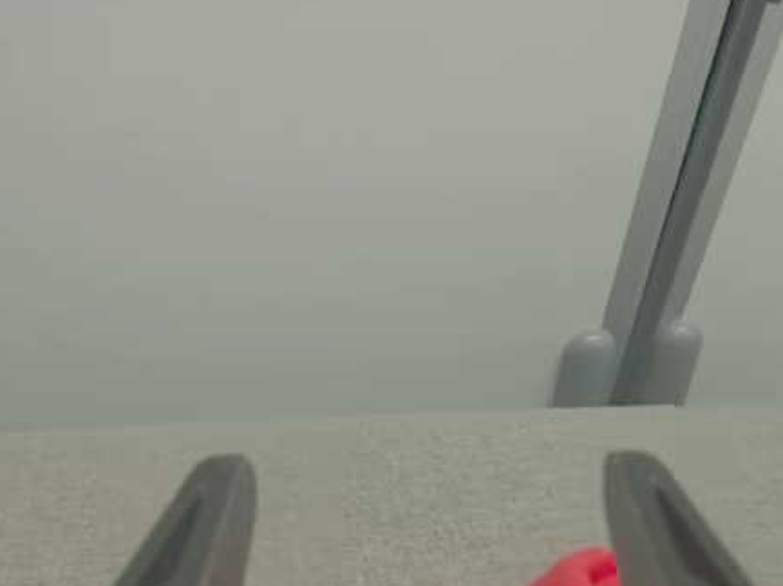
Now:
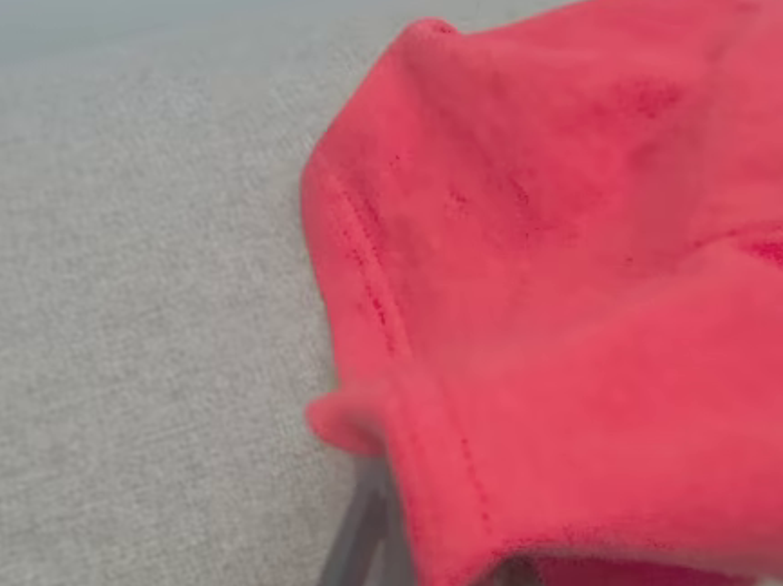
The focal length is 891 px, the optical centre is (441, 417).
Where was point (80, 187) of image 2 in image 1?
out of view
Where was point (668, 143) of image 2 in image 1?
out of view
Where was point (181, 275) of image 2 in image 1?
out of view
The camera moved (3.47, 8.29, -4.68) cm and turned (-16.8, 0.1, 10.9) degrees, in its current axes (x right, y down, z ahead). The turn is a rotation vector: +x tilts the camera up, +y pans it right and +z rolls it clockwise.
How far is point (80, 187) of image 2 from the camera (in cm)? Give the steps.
In image 1: out of view, so can't triangulate
Depth ≈ 25.9 cm
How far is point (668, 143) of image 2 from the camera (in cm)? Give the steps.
In image 1: out of view, so can't triangulate
Depth ≈ 18.4 cm
